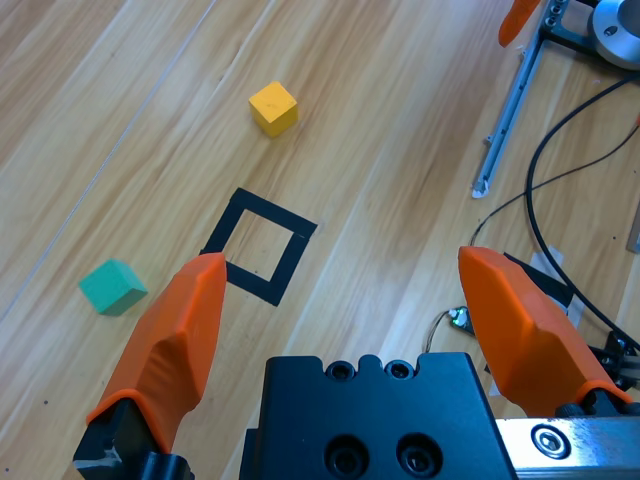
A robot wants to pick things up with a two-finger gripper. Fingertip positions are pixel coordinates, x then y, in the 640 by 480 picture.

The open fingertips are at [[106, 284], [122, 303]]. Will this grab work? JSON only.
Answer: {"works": false, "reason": "too_narrow"}

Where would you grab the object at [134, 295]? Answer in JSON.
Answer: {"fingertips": [[97, 262], [133, 323]]}

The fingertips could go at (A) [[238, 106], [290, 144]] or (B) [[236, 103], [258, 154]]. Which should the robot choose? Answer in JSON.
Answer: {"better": "A", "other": "slips"}

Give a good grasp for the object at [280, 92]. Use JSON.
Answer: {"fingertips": [[246, 112], [301, 124]]}

